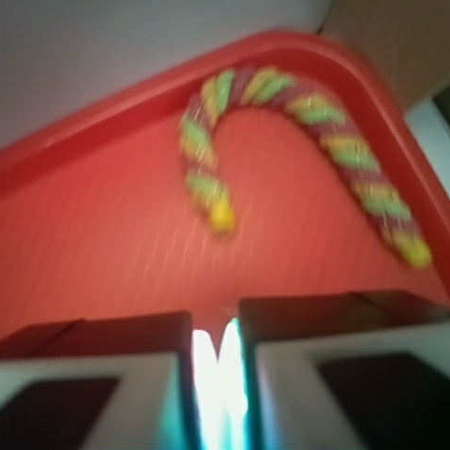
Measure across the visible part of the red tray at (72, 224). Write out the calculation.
True span ≈ 14.8 cm
Edge pixels: (200, 58), (218, 336)
Apparent span = sqrt((218 - 200)^2 + (336 - 58)^2) = 279 px
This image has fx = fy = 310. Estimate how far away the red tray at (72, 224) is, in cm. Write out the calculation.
Depth = focal length * true span / apparent span = 310 * 14.8 / 279 = 16.4 cm
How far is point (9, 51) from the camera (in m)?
0.114
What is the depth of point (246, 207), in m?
0.169
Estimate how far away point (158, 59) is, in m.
0.153
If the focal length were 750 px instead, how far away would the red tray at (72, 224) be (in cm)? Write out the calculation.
Depth = focal length * true span / apparent span = 750 * 14.8 / 279 = 39.8 cm
